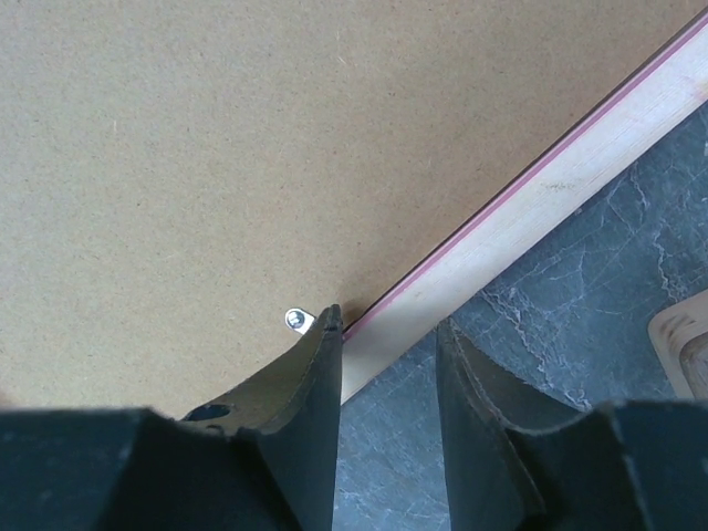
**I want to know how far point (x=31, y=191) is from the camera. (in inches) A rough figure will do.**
Its depth is about 6in.

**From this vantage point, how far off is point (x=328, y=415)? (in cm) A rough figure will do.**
Approximately 11cm.

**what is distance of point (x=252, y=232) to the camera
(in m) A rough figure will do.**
Roughly 0.15m.

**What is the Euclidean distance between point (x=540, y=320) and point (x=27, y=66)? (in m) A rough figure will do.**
Roughly 0.18m in a straight line.

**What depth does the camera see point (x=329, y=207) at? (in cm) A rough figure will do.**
It's about 15cm away.

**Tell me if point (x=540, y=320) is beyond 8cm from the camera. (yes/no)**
yes

